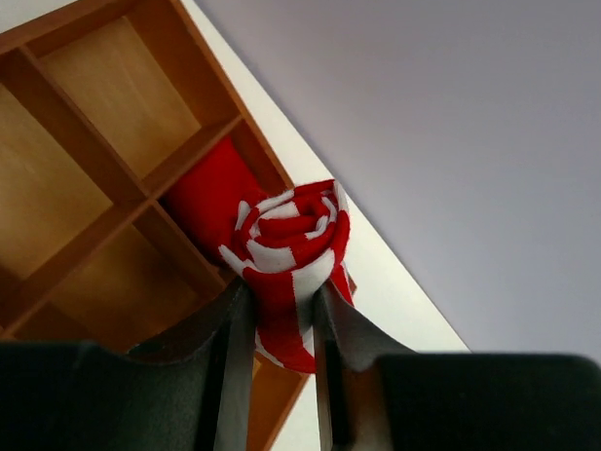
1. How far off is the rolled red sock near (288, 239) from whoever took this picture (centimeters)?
12 centimeters or so.
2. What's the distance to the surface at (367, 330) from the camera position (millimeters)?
87 millimeters or so.
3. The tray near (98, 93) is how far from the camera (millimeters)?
The tray near (98, 93) sits about 219 millimeters away.
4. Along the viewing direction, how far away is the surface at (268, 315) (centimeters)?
Maybe 13 centimeters.
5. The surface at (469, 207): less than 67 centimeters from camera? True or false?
true
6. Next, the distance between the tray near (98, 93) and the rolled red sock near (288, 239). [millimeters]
Just about 170 millimeters.
